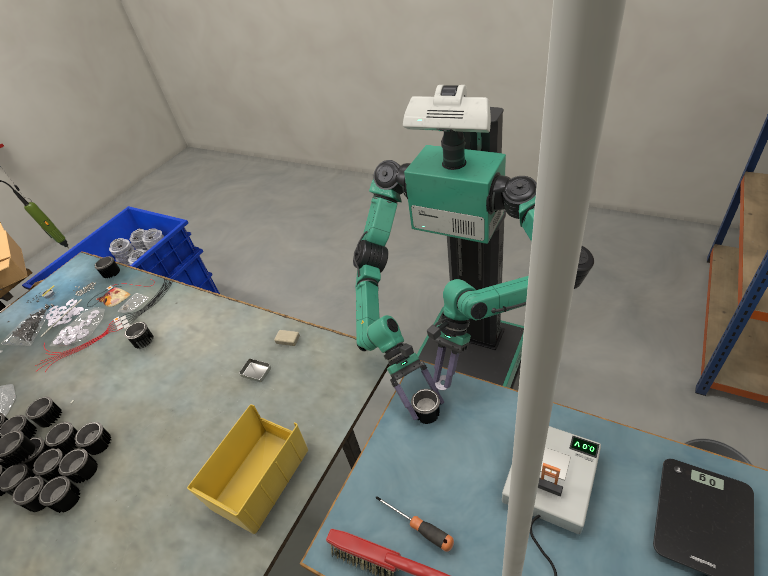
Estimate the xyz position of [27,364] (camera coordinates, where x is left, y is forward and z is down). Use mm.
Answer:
(1192, 1621, 256)

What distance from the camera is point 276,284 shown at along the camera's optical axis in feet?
9.499

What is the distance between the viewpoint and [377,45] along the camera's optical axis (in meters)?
2.924

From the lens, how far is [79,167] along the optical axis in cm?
363.5

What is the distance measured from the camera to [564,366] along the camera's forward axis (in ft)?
7.237

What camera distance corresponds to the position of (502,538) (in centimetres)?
103.6

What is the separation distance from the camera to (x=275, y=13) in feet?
10.155

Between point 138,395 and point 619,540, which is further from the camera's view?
point 138,395

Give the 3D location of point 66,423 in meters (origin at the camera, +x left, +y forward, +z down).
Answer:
(0.884, 1.349, 0.377)

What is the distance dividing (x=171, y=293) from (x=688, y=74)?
2509mm

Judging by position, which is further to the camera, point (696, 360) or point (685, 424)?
point (696, 360)

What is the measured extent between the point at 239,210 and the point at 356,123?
1054 mm

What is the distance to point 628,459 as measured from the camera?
1117 mm

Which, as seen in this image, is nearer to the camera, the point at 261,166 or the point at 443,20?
the point at 443,20

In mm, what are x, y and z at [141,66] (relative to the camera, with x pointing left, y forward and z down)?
(1943, 3883, -1775)

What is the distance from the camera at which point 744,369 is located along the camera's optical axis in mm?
1959

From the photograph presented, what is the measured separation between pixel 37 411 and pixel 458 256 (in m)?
1.421

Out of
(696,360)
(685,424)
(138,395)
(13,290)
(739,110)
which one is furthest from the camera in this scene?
(13,290)

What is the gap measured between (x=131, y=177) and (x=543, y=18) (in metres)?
3.336

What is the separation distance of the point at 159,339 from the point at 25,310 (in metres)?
0.647

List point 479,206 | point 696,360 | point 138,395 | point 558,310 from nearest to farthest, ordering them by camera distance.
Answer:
point 558,310 → point 479,206 → point 138,395 → point 696,360

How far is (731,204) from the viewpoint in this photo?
228.2cm

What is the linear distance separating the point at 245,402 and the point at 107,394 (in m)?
0.458
